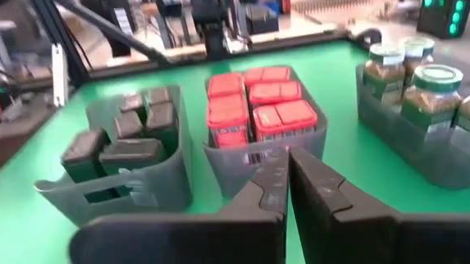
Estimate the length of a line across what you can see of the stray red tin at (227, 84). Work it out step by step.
Actual span ≈ 5.2 cm
Endpoints: (209, 87), (242, 82)
Span in pixels = √((242 - 209)² + (87 - 82)²) = 33 px
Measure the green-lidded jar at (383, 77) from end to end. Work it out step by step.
Actual span ≈ 8.6 cm
Endpoints: (382, 101), (386, 44)
Span in pixels = √((386 - 382)² + (101 - 44)²) = 57 px
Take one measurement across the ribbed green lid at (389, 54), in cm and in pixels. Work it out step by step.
Actual span ≈ 4.6 cm
Endpoints: (369, 54), (403, 54)
Span in pixels = 403 - 369 = 34 px
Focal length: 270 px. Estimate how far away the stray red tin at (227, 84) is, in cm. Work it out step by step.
Distance from the camera = focal length · actual span / span in pixels = 270 · 5.2 / 33 = 42.5 cm
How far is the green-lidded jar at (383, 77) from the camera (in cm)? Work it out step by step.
Distance from the camera = focal length · actual span / span in pixels = 270 · 8.6 / 57 = 40.7 cm
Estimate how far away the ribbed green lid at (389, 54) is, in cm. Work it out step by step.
Distance from the camera = focal length · actual span / span in pixels = 270 · 4.6 / 34 = 36.5 cm
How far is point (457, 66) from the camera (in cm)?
40.9
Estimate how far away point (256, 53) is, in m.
0.77
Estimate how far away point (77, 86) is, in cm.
73.0
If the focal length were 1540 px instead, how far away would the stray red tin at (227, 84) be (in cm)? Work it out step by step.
Distance from the camera = focal length · actual span / span in pixels = 1540 · 5.2 / 33 = 242.7 cm
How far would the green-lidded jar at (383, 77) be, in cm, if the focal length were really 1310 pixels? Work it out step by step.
Distance from the camera = focal length · actual span / span in pixels = 1310 · 8.6 / 57 = 197.6 cm
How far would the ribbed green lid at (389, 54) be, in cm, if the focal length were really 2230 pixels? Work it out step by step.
Distance from the camera = focal length · actual span / span in pixels = 2230 · 4.6 / 34 = 301.7 cm
